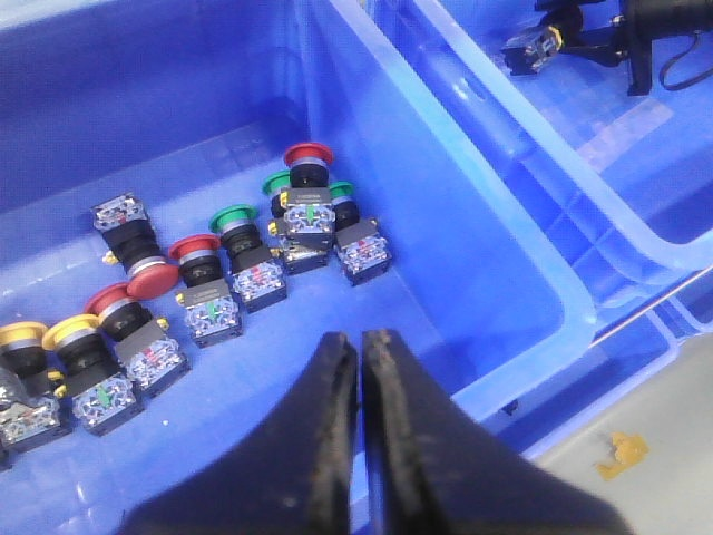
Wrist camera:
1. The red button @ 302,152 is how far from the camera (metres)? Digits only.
0.412
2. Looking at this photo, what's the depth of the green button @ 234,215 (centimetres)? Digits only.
41.7
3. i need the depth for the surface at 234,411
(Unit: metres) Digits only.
0.383
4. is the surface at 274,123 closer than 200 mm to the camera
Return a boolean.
false
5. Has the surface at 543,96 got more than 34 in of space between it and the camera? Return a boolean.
false
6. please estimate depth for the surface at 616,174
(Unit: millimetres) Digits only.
518
